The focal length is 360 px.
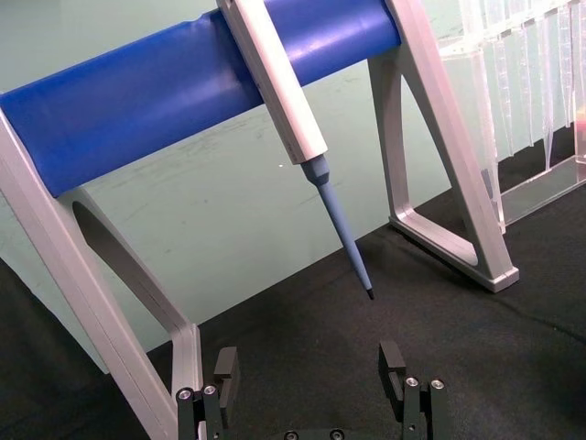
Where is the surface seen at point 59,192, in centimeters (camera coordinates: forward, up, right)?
(22.4, 1.4, -14.7)

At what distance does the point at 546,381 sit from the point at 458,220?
0.20 meters

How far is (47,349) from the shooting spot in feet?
1.90

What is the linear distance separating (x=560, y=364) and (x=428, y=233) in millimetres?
168

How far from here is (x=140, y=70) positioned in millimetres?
221

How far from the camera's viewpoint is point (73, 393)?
1.194ft

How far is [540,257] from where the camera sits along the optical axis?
30.4cm

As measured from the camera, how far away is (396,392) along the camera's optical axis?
0.14m

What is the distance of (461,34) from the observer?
75.1 cm

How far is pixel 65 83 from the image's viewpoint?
0.703 ft

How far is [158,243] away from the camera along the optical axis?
26.44 inches

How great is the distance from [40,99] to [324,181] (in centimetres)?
17.8

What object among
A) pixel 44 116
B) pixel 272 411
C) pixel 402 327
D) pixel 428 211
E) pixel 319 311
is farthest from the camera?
pixel 428 211

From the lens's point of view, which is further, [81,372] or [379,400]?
[81,372]

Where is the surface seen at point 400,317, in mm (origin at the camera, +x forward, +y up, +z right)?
(302, -86, 89)

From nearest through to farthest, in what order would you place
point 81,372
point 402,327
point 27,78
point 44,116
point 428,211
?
point 44,116, point 402,327, point 428,211, point 27,78, point 81,372

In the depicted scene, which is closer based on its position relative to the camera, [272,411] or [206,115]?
[206,115]

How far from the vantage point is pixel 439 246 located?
35.2 cm

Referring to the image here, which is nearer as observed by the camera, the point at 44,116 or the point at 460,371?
the point at 44,116

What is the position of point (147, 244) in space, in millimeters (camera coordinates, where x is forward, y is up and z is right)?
(665, -55, -271)

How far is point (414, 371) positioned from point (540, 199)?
23.0 centimetres

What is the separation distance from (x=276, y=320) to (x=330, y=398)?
0.345 feet

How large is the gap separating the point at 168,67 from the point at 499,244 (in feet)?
0.90
